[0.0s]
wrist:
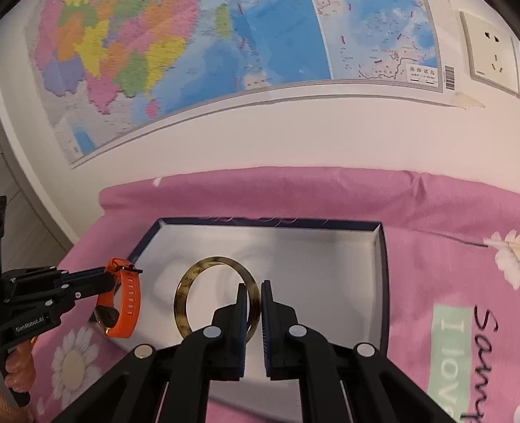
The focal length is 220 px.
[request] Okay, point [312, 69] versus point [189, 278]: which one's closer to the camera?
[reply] point [189, 278]
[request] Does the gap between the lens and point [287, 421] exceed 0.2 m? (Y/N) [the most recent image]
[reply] N.
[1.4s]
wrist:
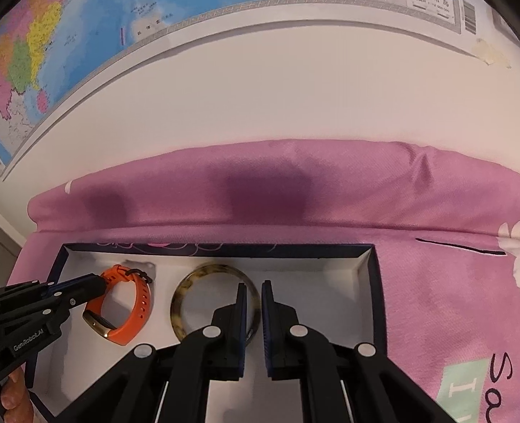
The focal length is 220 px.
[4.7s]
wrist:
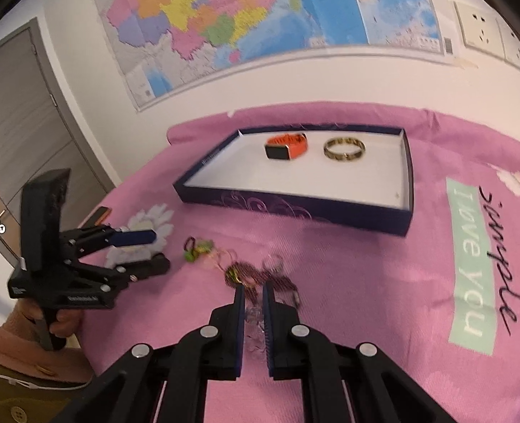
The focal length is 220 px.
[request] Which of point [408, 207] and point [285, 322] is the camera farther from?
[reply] point [408, 207]
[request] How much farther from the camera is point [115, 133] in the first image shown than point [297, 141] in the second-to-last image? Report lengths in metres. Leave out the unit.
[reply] 0.204
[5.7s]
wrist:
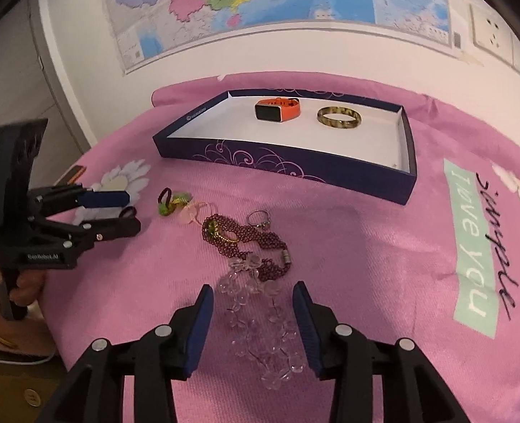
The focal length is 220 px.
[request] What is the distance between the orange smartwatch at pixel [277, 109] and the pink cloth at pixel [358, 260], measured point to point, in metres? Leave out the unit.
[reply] 0.223
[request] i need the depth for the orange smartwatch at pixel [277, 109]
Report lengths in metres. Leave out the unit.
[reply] 0.273
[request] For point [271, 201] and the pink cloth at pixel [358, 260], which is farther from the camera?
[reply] point [271, 201]
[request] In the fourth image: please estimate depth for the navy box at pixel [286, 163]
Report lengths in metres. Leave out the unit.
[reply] 0.192
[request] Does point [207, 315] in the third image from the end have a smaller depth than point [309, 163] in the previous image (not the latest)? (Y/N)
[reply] Y.
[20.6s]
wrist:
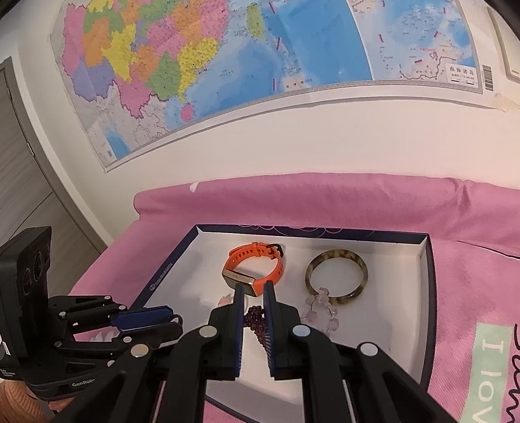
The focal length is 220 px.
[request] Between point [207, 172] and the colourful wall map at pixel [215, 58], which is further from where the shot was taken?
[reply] point [207, 172]
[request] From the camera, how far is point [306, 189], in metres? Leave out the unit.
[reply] 0.293
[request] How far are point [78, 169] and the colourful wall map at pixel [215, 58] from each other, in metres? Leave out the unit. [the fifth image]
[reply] 0.982
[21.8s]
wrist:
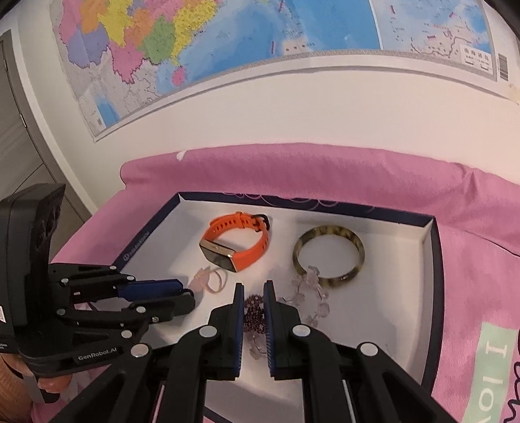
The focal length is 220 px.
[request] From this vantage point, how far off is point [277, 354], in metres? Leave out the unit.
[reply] 0.063
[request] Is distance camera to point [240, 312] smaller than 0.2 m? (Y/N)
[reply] Y.
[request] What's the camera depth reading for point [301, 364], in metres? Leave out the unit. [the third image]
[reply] 0.061
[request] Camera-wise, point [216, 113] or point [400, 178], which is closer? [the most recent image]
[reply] point [400, 178]
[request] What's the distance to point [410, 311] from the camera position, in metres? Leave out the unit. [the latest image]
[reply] 0.121
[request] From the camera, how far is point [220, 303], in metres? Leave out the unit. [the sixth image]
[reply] 0.171
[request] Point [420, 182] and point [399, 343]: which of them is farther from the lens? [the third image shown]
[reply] point [420, 182]
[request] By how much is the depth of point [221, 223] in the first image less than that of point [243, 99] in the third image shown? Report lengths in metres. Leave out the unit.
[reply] 0.205
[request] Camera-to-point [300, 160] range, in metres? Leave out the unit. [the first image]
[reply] 0.293
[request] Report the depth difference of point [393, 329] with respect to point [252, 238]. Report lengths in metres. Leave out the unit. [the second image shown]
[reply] -0.058
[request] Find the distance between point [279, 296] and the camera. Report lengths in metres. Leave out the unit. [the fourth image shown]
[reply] 0.123
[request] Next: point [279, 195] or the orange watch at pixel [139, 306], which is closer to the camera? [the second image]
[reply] orange watch at pixel [139, 306]
